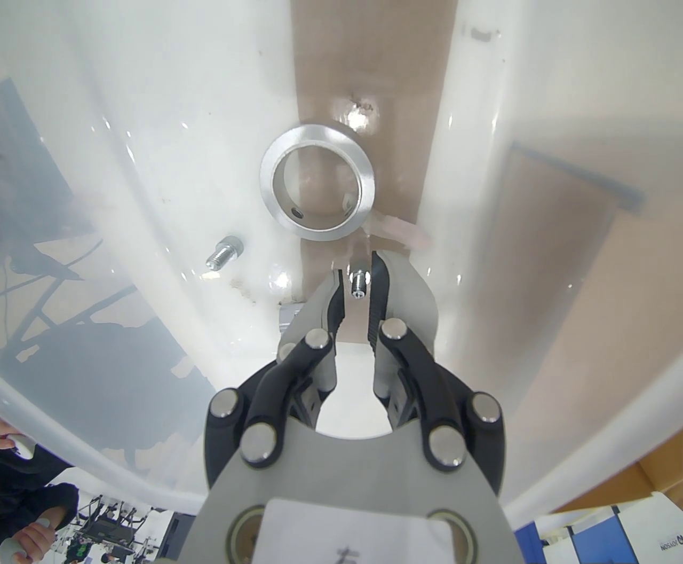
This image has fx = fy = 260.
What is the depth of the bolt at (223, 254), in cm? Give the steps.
True size ≈ 2.3 cm
Edge pixels: (208, 269), (239, 239)
Size in the image = √((239 - 208)² + (269 - 239)²) = 43 px
Distance from the camera = focal length · true size / size in the image = 260 · 2.3 / 43 = 13.9 cm
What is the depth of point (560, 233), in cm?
12.4
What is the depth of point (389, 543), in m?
0.043
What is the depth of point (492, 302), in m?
0.150
